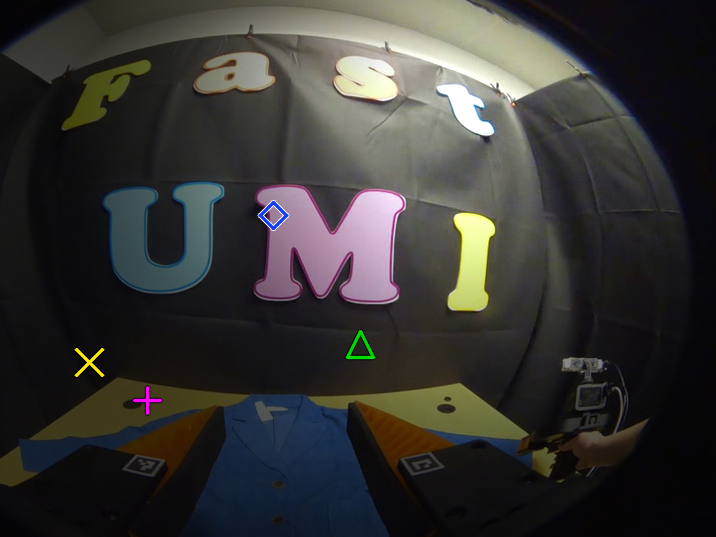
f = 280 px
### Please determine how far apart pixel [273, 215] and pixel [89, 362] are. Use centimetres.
79.0 cm

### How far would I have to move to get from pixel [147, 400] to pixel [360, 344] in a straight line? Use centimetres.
59.2 cm

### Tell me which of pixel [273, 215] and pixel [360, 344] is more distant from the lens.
Pixel [360, 344]

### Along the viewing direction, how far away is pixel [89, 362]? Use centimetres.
48.9 cm

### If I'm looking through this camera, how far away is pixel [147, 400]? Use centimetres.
46.3 cm

